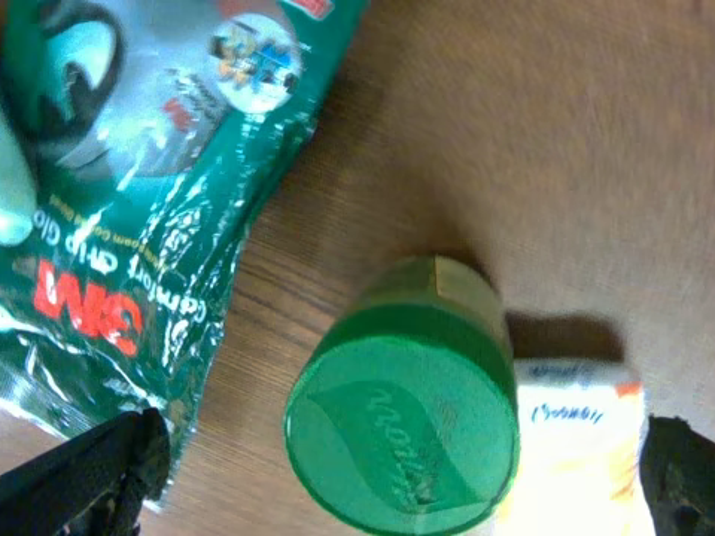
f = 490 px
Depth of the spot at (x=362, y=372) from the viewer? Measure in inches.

4.9 inches

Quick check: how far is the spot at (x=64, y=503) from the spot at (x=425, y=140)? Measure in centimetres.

15.8 centimetres

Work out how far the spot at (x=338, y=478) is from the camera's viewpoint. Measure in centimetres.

13.3 centimetres

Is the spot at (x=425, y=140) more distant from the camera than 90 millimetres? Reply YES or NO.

YES

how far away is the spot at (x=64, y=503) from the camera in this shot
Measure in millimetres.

75 millimetres

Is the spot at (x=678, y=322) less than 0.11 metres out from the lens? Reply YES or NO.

NO

